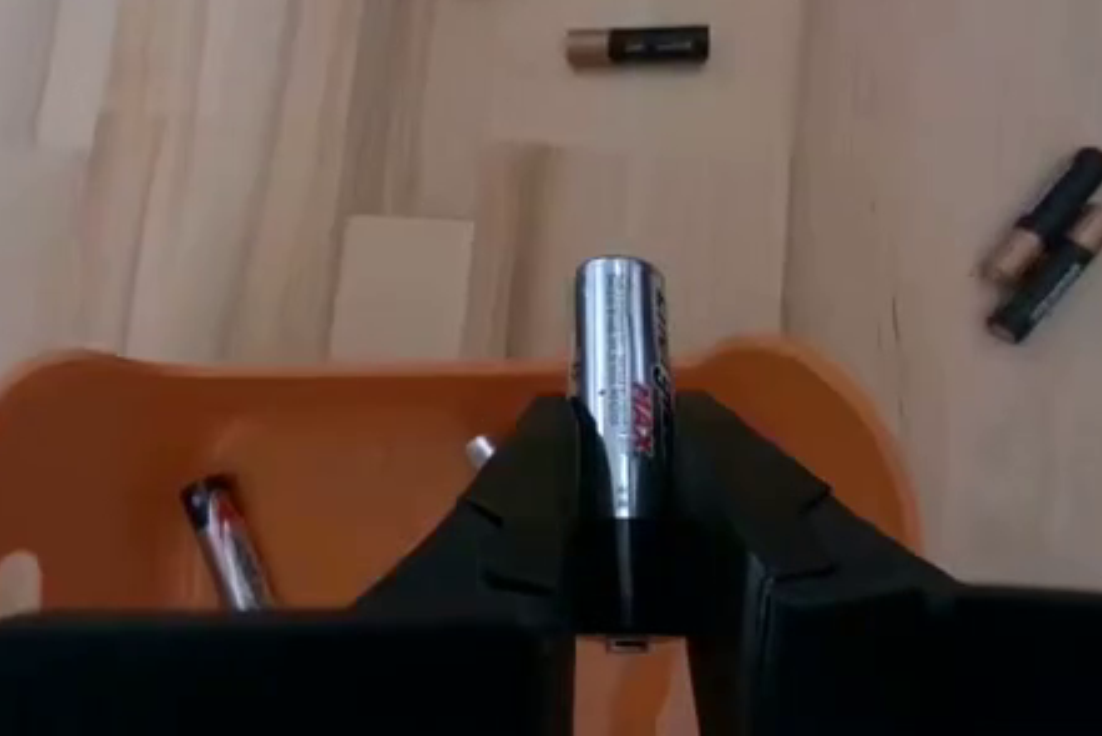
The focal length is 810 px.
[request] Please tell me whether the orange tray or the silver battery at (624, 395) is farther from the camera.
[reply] The orange tray.
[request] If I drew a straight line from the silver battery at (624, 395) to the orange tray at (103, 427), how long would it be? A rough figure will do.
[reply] 6 inches.
